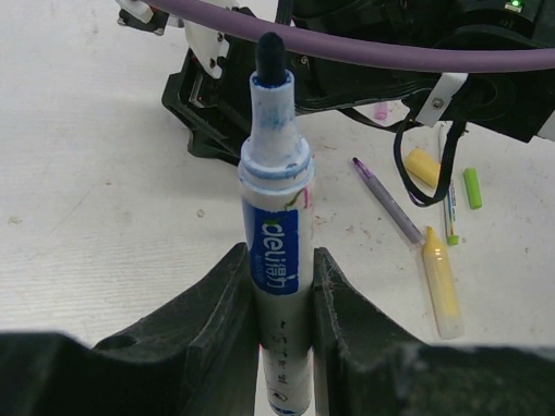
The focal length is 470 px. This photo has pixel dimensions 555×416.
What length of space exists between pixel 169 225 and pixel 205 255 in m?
0.038

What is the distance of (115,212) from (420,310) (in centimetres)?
27.8

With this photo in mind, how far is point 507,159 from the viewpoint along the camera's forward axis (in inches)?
20.14

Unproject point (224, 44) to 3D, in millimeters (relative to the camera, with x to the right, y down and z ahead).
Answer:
(-33, -103, 296)

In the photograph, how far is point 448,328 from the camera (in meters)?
0.421

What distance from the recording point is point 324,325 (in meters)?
0.086

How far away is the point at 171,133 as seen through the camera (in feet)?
1.357

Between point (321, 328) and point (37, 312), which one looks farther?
point (37, 312)

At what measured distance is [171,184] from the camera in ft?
1.310

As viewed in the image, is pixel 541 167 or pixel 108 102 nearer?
pixel 108 102

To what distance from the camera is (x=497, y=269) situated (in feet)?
1.518

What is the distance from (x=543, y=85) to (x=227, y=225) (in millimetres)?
265

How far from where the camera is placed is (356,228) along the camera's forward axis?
434 millimetres

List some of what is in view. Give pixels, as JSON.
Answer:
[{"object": "white-grey pen", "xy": [450, 208]}]

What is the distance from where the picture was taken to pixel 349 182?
1.466ft

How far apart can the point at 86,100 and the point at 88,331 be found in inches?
7.45

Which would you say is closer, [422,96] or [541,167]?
[422,96]

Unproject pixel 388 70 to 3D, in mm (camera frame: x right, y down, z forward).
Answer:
(58, -72, 242)
